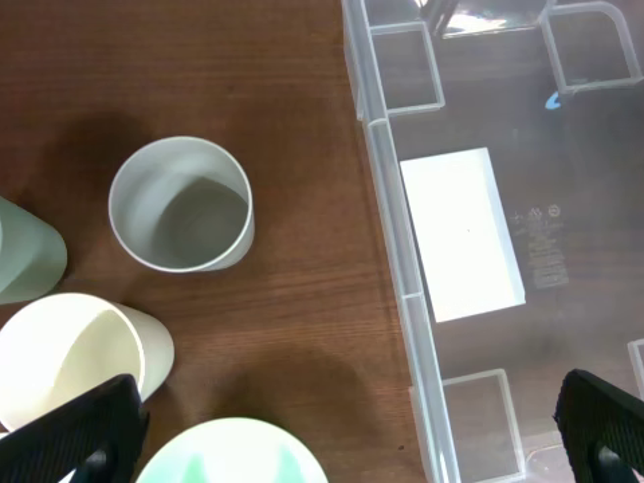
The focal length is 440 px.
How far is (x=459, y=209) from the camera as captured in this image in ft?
1.075

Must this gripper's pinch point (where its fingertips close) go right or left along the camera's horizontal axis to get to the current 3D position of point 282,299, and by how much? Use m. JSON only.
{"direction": "left", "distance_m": 0.035}

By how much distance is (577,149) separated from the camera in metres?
0.338

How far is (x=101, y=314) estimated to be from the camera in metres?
0.293

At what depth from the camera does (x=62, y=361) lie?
281 mm

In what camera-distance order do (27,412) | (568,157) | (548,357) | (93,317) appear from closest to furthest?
(27,412) → (93,317) → (548,357) → (568,157)

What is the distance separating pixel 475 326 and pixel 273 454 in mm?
170

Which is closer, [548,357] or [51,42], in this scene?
[548,357]

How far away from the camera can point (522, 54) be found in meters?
0.353

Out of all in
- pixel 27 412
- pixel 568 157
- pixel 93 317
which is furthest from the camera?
pixel 568 157

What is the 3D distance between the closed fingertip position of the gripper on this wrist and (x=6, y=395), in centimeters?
22.2

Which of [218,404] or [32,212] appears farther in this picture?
[32,212]

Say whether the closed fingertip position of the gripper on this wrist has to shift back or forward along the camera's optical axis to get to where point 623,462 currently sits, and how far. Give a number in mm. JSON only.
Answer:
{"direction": "back", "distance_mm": 25}

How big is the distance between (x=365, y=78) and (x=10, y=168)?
0.285 meters

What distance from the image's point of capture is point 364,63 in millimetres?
206

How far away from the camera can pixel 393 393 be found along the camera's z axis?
1.014 ft

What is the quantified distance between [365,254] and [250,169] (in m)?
0.109

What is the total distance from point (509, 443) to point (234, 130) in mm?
310

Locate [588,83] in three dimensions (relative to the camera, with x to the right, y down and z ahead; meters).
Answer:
(0.224, -0.133, 0.349)

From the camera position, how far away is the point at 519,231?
0.326m

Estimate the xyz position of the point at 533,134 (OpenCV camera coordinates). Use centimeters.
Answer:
(17.1, -8.7, 34.0)

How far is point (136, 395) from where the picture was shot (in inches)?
3.84

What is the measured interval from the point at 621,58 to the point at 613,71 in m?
0.016

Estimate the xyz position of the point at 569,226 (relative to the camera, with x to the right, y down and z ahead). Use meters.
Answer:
(0.195, -0.012, 0.328)

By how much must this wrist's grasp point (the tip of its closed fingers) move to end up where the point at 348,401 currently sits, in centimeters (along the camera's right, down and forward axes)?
(1.3, 8.0, 21.3)

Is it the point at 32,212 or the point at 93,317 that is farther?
the point at 32,212

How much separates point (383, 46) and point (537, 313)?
0.803 ft
